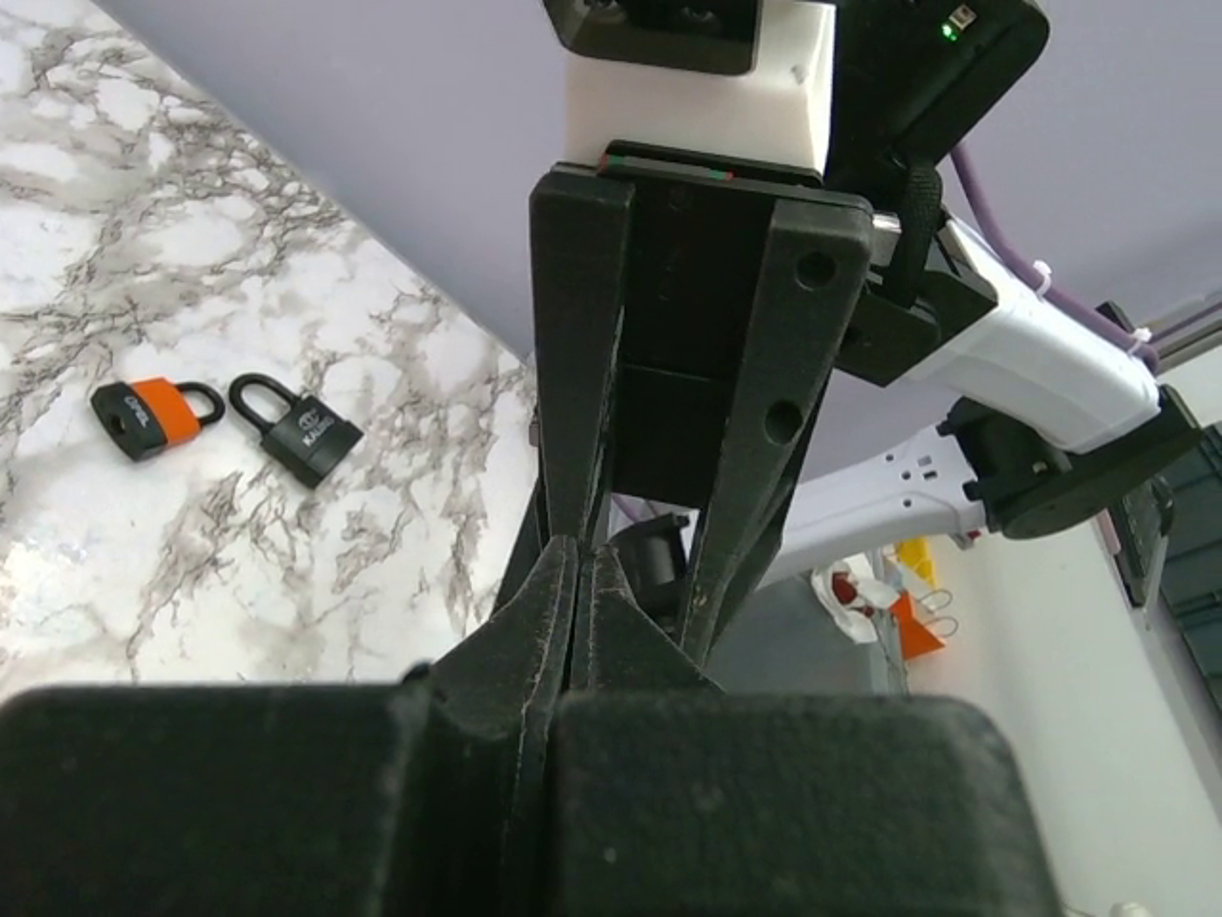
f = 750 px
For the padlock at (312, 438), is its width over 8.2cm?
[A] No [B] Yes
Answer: [A] No
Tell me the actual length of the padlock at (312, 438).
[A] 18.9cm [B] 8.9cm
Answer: [B] 8.9cm
